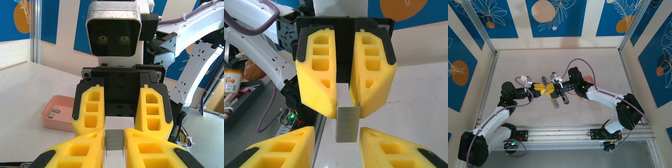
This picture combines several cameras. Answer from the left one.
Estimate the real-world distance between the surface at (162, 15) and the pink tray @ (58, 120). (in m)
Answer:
0.639 m
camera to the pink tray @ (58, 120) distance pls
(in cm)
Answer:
39.0 cm
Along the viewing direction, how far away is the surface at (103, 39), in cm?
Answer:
11.6 cm
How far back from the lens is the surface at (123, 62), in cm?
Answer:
16.4 cm
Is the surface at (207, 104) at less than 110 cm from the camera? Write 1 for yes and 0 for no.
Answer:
1
